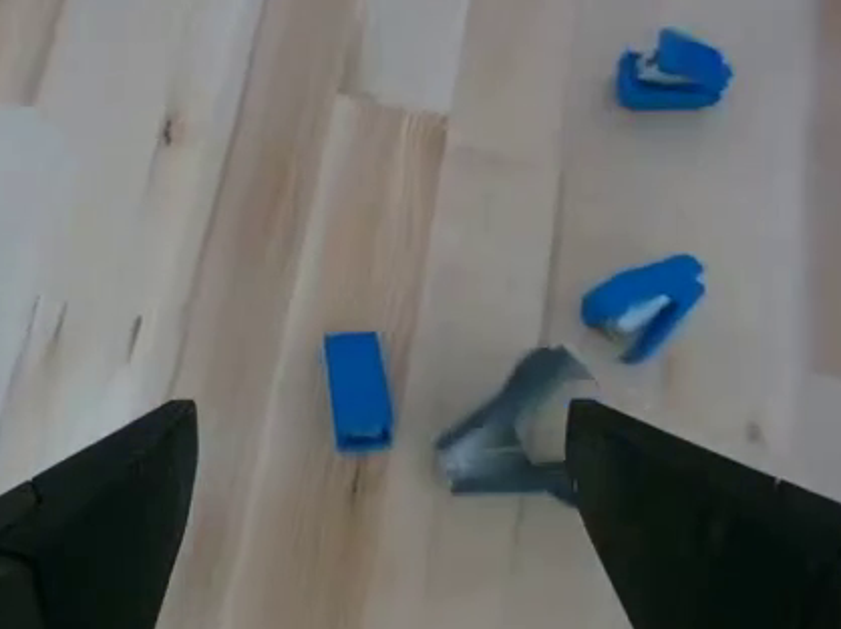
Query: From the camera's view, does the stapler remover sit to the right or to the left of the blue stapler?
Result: Right.
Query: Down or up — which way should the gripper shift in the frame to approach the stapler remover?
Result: Down.
